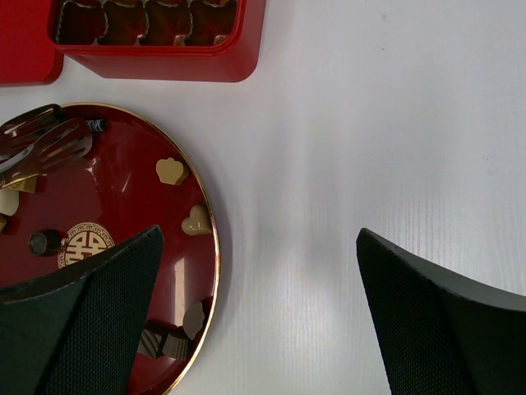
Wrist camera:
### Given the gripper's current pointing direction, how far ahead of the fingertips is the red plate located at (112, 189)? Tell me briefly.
I'd say 12.9 cm.

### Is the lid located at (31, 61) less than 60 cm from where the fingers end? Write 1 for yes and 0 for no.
1

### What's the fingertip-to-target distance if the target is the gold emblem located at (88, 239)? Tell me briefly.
24.8 cm from the fingertips.

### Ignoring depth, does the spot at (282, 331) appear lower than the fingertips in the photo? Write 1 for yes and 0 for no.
1.

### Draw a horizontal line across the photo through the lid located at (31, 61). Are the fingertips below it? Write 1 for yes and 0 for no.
1.

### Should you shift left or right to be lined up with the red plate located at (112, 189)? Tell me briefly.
Confirmed: left.

